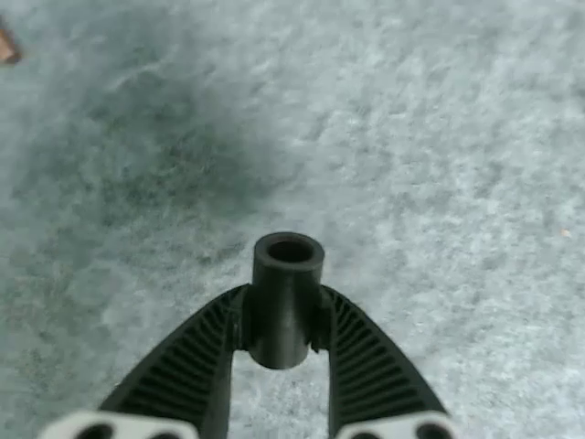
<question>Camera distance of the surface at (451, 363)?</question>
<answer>About 17.2 centimeters.</answer>
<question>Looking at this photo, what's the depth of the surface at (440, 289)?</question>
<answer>About 17.2 centimeters.</answer>
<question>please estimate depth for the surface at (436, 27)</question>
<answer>About 17.0 centimeters.</answer>
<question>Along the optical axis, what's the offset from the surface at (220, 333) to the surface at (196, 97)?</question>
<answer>About 7.2 centimeters.</answer>
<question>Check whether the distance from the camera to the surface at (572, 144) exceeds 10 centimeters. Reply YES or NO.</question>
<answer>YES.</answer>
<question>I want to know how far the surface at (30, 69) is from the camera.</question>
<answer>About 17.7 centimeters.</answer>
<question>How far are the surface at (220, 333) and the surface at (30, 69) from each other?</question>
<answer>About 15.3 centimeters.</answer>
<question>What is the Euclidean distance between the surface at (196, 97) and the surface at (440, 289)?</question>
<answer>About 13.0 centimeters.</answer>
